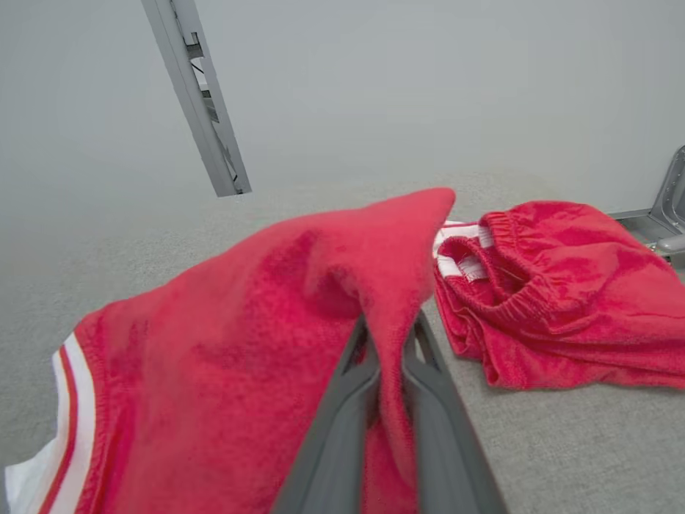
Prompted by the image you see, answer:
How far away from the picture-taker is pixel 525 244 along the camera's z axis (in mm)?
227

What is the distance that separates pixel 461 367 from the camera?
0.683ft

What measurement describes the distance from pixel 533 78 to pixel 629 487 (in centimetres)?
70.2

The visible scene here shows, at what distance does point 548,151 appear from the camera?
28.52 inches

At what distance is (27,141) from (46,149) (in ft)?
0.089

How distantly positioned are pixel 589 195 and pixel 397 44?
1.790ft

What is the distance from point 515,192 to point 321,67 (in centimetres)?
39.3

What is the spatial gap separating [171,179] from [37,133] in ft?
0.654

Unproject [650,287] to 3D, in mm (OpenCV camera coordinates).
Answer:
(177, 17, 187)

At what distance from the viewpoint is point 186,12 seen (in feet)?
1.901

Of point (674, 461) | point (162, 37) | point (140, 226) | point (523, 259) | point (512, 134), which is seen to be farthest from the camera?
point (512, 134)

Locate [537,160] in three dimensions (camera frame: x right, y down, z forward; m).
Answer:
(0.406, -0.204, 0.733)

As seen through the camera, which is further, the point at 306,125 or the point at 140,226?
the point at 306,125

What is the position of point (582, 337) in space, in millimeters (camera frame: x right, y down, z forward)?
(130, 43, 180)

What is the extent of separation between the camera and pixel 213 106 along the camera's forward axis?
65.8 centimetres

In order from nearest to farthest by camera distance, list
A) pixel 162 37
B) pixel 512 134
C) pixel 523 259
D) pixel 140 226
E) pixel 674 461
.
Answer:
pixel 674 461 < pixel 523 259 < pixel 140 226 < pixel 162 37 < pixel 512 134

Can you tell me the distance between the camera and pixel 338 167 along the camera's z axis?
0.714 metres

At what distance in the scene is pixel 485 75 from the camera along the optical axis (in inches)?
25.34

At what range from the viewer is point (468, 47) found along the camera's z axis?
2.032ft

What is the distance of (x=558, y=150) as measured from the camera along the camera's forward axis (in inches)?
28.52

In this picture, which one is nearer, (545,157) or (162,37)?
(162,37)

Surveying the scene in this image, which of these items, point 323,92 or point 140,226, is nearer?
point 140,226

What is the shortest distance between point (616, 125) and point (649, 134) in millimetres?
96
